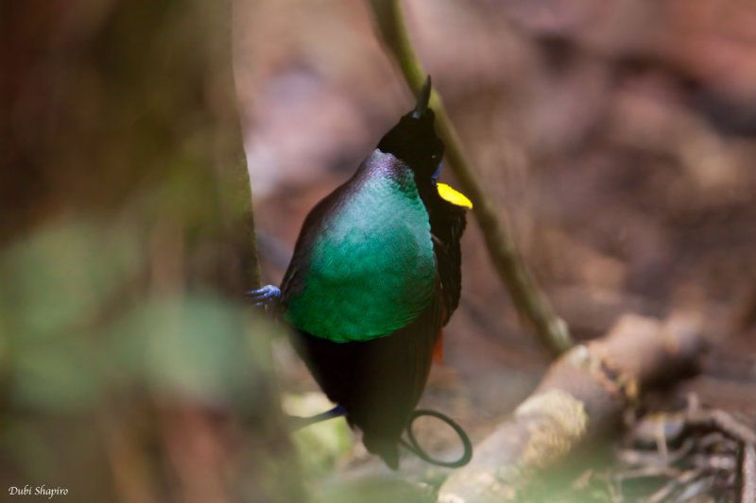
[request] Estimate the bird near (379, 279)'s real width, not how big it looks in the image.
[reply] 3.4 inches
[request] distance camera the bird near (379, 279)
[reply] 17.5 inches
